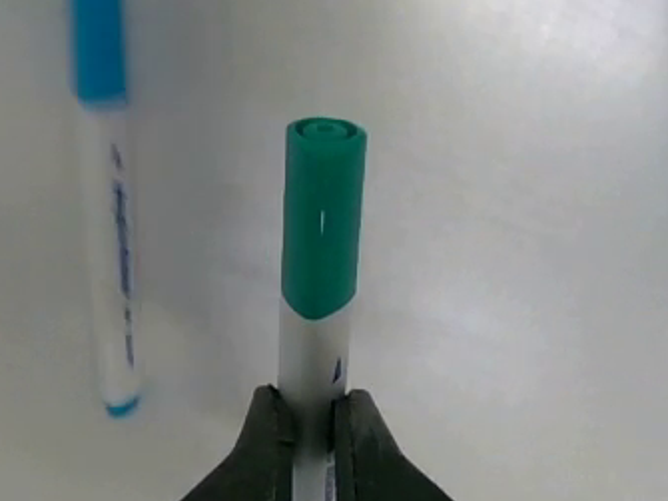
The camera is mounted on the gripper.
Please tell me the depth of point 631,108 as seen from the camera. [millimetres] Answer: Looks like 206 millimetres.
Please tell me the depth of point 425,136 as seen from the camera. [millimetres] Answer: Looks like 208 millimetres.
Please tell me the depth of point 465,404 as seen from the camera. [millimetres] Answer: Looks like 242 millimetres.
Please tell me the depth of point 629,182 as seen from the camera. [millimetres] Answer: Looks like 214 millimetres.
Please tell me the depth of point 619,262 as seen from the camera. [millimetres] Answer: Looks like 223 millimetres.
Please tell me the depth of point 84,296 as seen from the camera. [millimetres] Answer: Looks like 225 millimetres.
